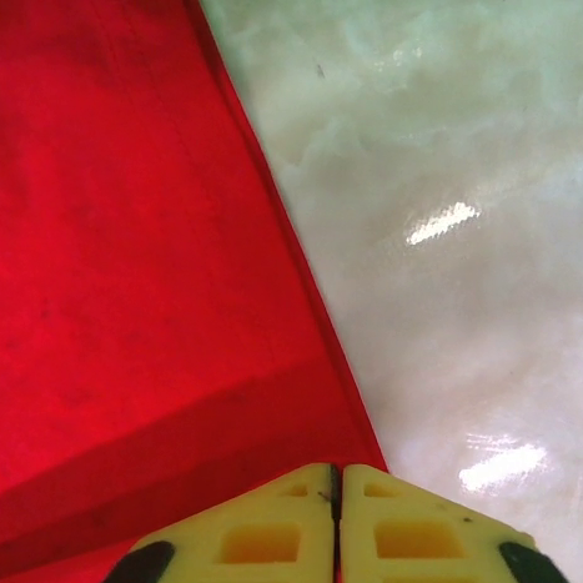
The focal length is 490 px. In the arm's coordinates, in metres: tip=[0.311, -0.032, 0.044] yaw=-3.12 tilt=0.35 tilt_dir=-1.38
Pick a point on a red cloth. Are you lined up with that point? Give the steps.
Red cloth: at (140, 361)
Where the gripper would land: (346, 425)
Gap right in the image ≈ -0.054 m
Gap up in the image ≈ 0.017 m
Image right, in the arm's axes = (cos(yaw), sin(yaw)) = (cos(-3.12), sin(-3.12)) = (-1.000, -0.022)
Image up, in the arm's axes = (-sin(yaw), cos(yaw)) = (0.022, -1.000)
Move = gap right · image right + gap up · image up = -0.054 · (-1.000, -0.022) + 0.017 · (0.022, -1.000) = (0.054, -0.016) m
New position = tip + move = (0.311, -0.032) + (0.054, -0.016) = (0.365, -0.048) m
Distance to move = √(0.054² + (-0.016)²) = 0.056 m
Lined up (within 0.02 m)? 0.056 ≥ 0.02, so no
